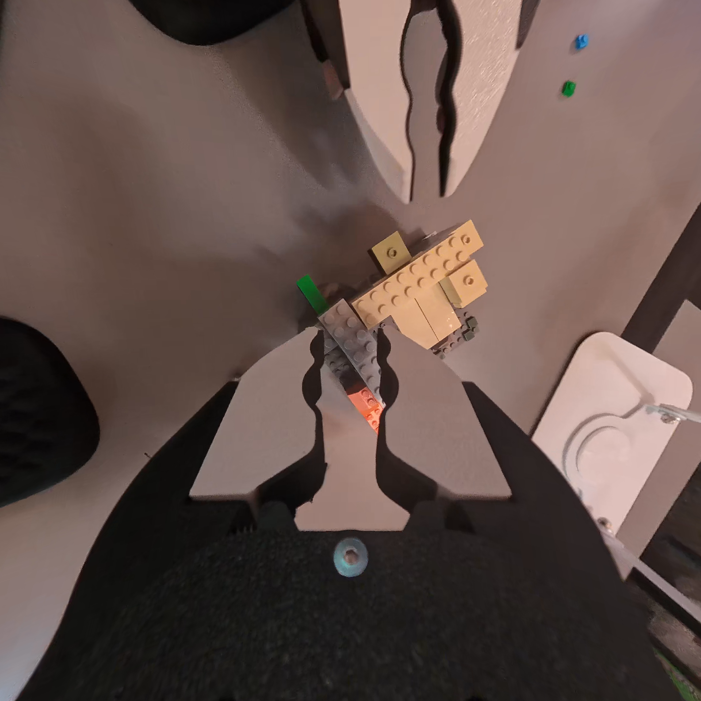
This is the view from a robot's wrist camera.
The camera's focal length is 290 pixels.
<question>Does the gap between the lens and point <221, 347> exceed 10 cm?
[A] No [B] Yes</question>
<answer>[B]</answer>
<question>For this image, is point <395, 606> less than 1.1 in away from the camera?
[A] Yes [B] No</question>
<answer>[B]</answer>
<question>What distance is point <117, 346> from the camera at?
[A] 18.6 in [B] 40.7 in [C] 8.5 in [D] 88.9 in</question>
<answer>[C]</answer>
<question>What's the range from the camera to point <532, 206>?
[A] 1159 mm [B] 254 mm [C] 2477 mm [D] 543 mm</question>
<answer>[B]</answer>
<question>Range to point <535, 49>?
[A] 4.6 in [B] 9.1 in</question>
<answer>[B]</answer>
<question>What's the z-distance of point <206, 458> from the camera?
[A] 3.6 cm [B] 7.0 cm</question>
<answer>[B]</answer>
